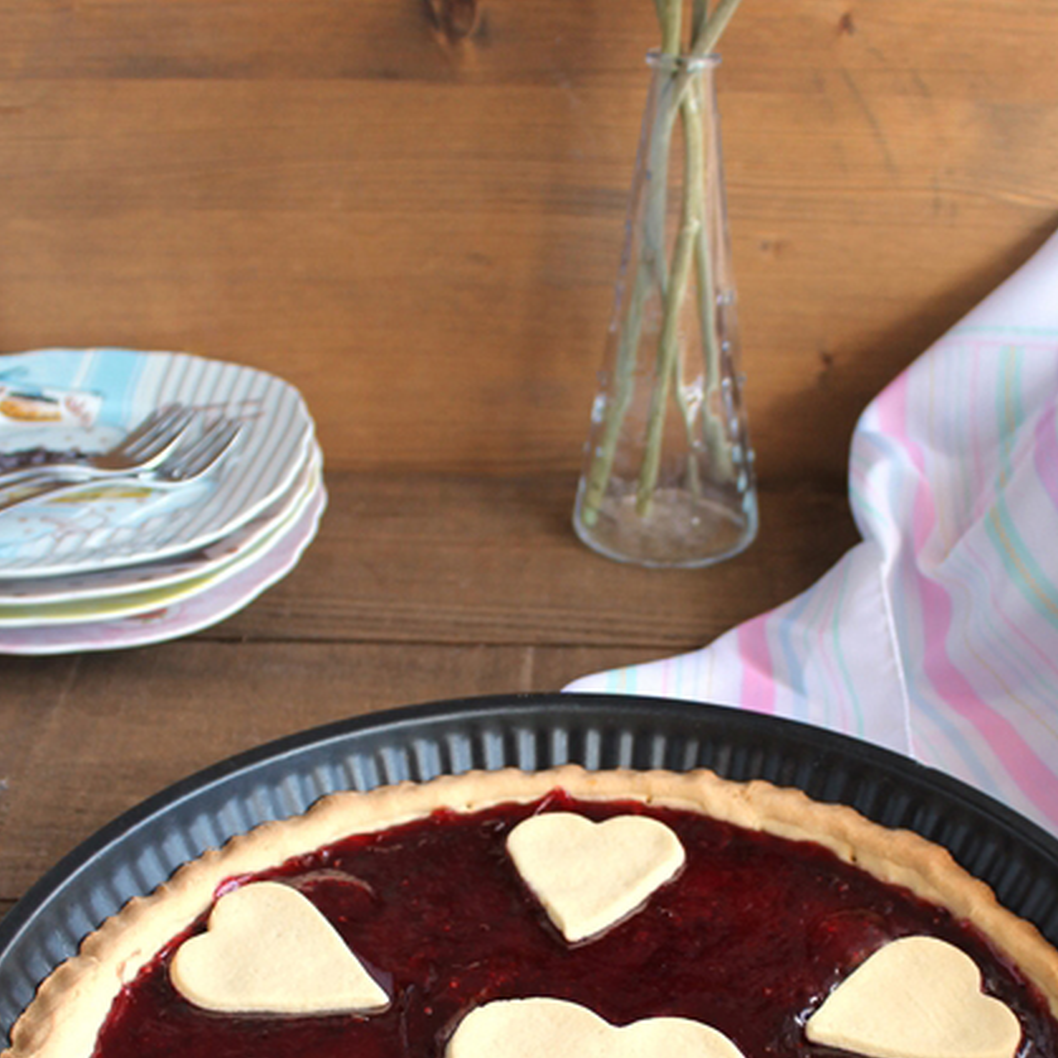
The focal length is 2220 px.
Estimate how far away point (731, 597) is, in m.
0.741
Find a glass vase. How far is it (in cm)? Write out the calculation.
Pixel: (670, 352)
Edge pixels: (665, 564), (685, 59)
Size in pixels = √((685 - 665)² + (564 - 59)²) = 505 px
True size ≈ 16.7 cm
Depth = focal length × true size / size in pixels = 2220 × 16.7 / 505 = 73.4 cm
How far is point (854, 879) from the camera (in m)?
0.585
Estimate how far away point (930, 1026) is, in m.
0.536
